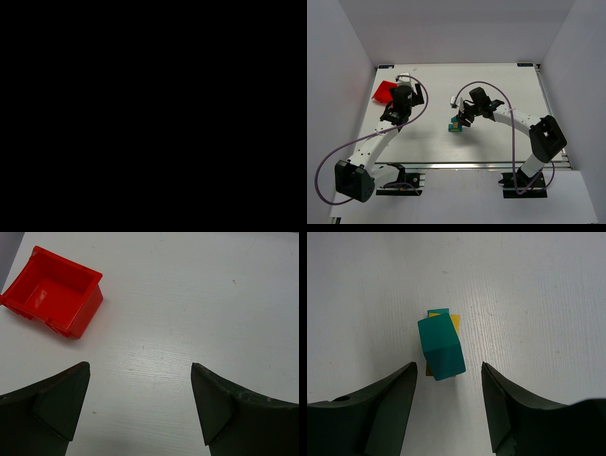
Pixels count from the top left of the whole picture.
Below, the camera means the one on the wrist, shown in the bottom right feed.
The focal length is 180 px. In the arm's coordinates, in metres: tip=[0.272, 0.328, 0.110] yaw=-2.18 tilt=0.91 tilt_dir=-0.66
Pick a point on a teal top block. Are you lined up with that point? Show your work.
Teal top block: pixel (441, 351)
Going straight down, the gripper lands at: (448, 367)
Gap right in the picture ~ -0.006 m
Gap up in the picture ~ 0.013 m
Picture right, in the arm's axes = (cos(yaw), sin(yaw)) = (cos(-2.18), sin(-2.18)) = (-0.572, -0.820)
Picture up, in the arm's axes = (-sin(yaw), cos(yaw)) = (0.820, -0.572)
Move = gap right * picture right + gap up * picture up = -0.006 * (-0.572, -0.820) + 0.013 * (0.820, -0.572) = (0.014, -0.003) m
Goal = tip + move = (0.272, 0.328) + (0.014, -0.003) = (0.286, 0.325) m
Distance to move = sqrt(0.014**2 + (-0.003)**2) = 0.014 m
Lined up (within 0.02 m)? 0.014 < 0.02, so yes
